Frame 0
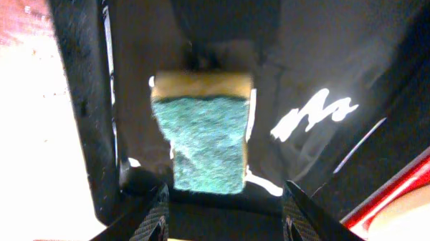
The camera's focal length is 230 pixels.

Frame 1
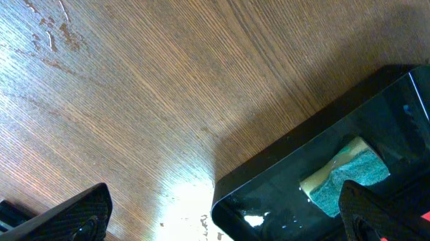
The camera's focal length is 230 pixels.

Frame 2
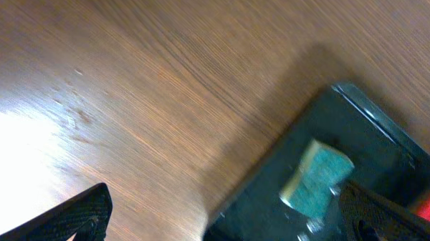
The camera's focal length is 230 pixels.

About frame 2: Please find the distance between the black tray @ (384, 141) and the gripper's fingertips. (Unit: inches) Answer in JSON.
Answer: {"answer_in": 12.3}
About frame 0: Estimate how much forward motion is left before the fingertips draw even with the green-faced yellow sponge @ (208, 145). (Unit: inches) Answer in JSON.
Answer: {"answer_in": 2.1}
